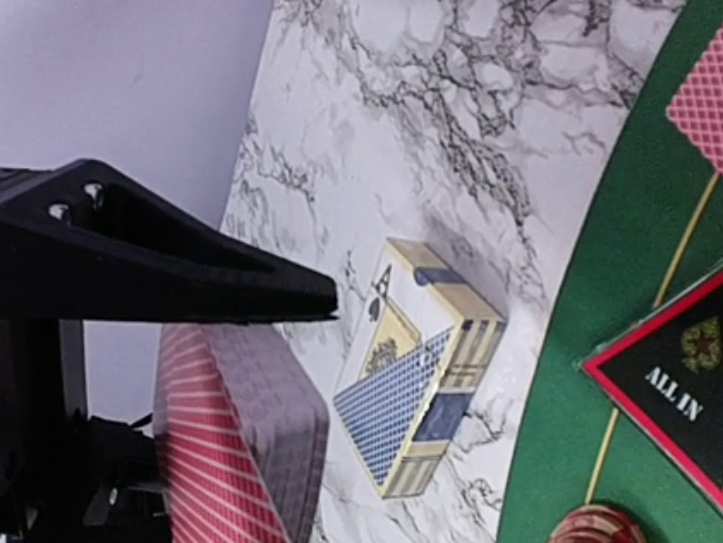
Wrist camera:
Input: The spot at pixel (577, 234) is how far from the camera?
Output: around 18.5 centimeters
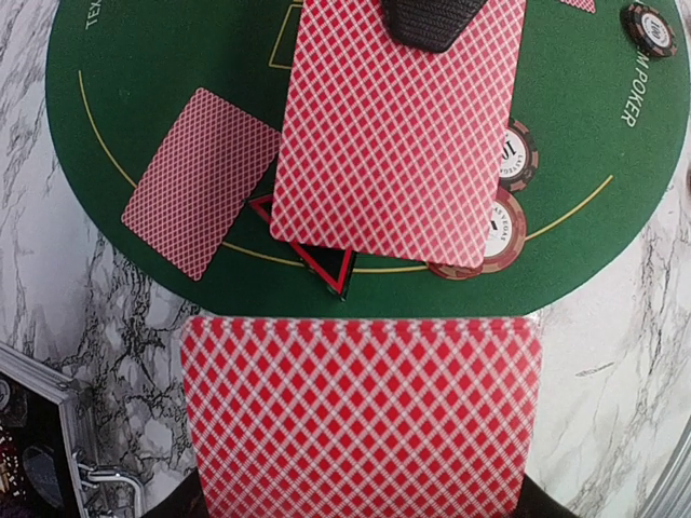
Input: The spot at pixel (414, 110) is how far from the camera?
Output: around 9.2 centimeters
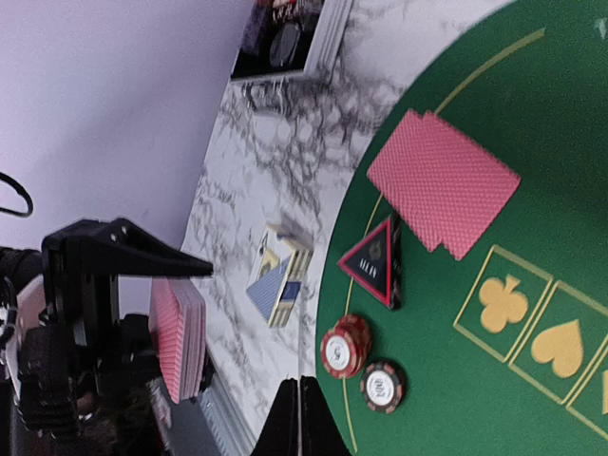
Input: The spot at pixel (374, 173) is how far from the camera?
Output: around 25.1 centimeters
